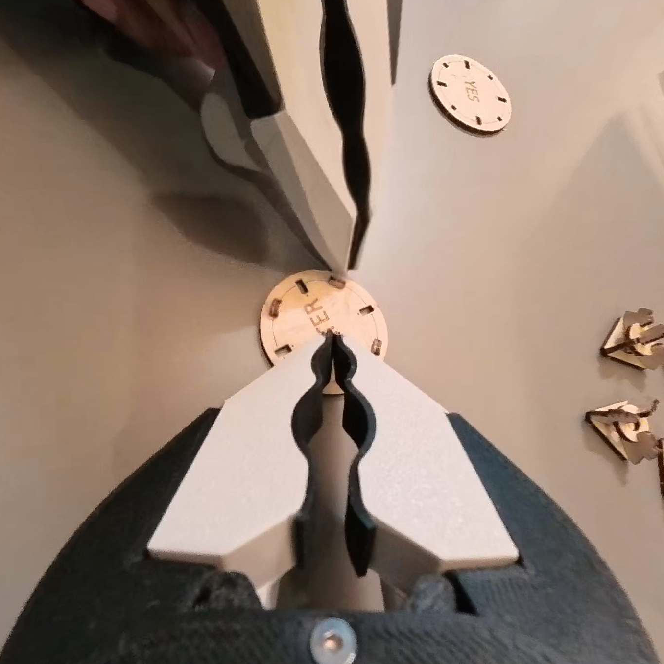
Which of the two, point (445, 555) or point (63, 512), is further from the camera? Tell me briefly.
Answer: Point (63, 512) is further away.
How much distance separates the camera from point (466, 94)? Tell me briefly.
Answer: Around 0.238 m.
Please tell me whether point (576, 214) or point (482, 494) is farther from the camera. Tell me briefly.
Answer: Point (576, 214), by depth.
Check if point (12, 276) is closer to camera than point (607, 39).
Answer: Yes
